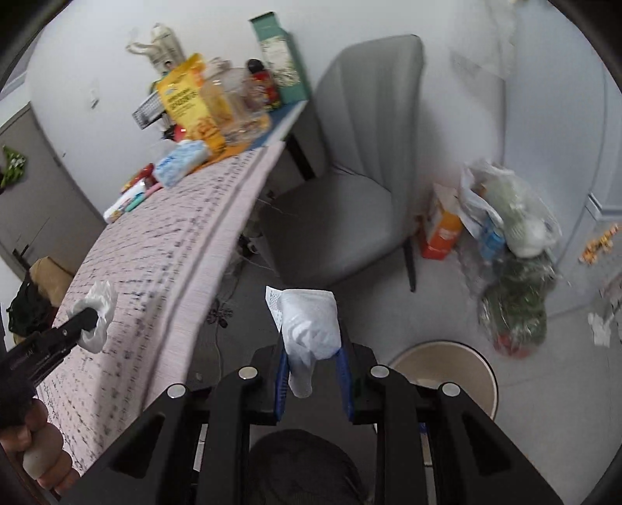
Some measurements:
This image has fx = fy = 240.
Between the point at 123,389 and the point at 370,171, which is further from where the shot was taken? Answer in a sentence. I'd go with the point at 370,171.
which one is more distant the point at 409,394 or the point at 117,265
Answer in a sentence. The point at 117,265 is farther.
Out of the point at 244,93 and the point at 483,160, which one is the farther away? Answer in a sentence. The point at 483,160, it's more distant.
need distance the point at 483,160 to the point at 370,171
Tell me briefly. 17.4 inches or so.
Measure the straight-line distance from the point at 409,394 to the point at 123,389. Answer in a sentence. It comes to 10.0 inches.
